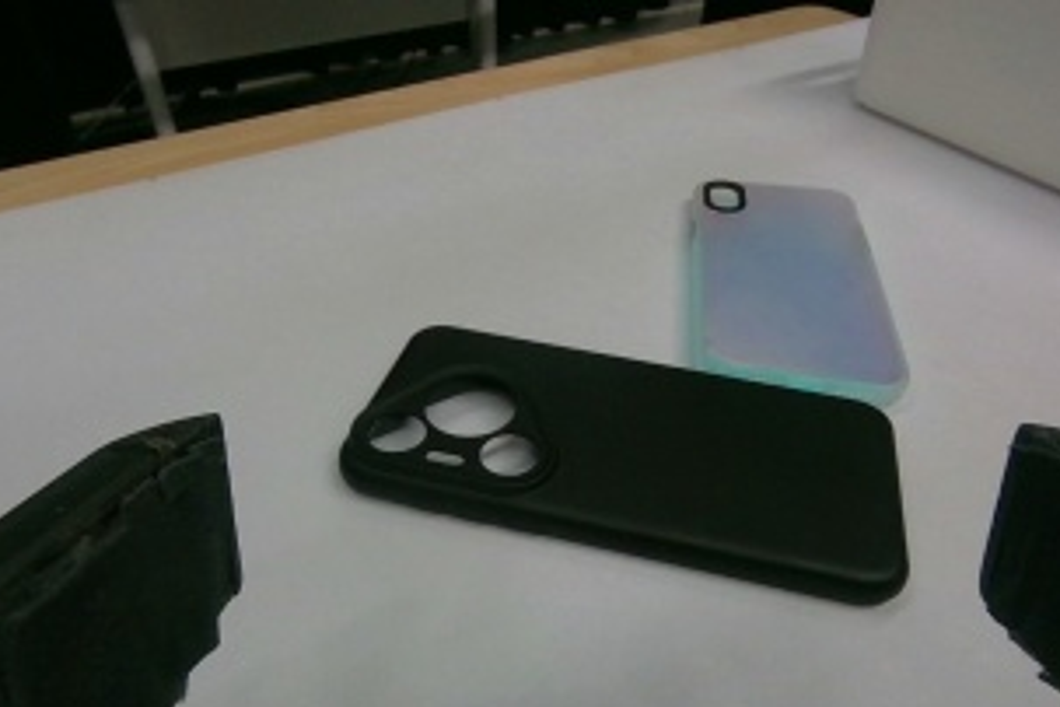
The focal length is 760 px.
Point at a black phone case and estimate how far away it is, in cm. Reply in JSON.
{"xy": [715, 474], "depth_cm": 22.5}
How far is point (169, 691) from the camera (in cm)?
7.5
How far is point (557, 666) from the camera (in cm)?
18.9
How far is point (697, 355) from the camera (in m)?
0.28
